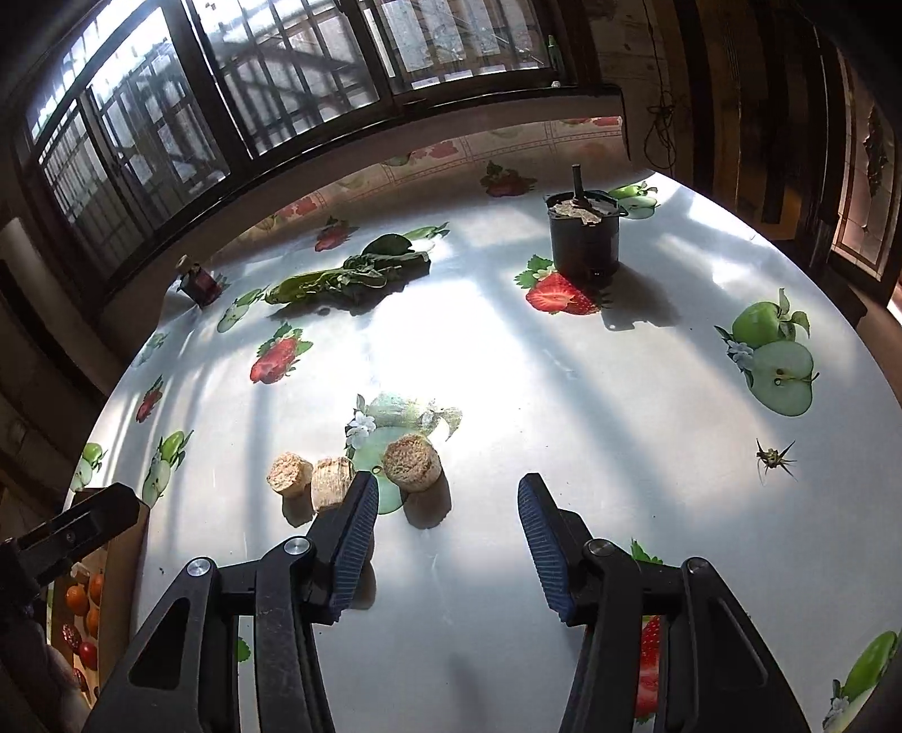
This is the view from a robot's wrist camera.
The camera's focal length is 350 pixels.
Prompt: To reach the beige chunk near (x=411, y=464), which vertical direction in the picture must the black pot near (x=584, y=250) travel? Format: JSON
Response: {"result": "down"}

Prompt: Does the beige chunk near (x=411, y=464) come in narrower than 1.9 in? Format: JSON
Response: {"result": true}

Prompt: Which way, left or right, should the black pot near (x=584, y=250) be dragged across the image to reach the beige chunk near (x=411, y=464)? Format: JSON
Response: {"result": "left"}

